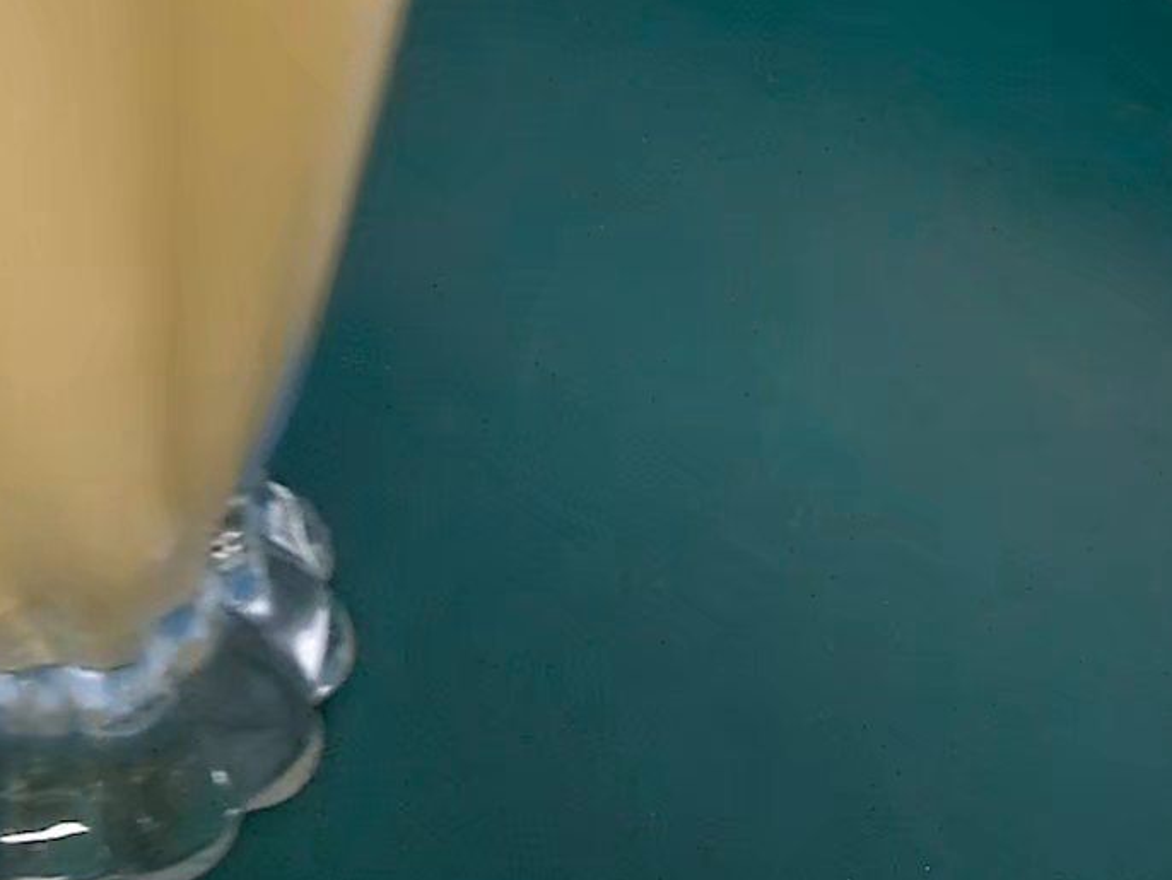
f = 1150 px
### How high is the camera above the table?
0.182 m.

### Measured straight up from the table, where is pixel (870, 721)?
0.000 m.

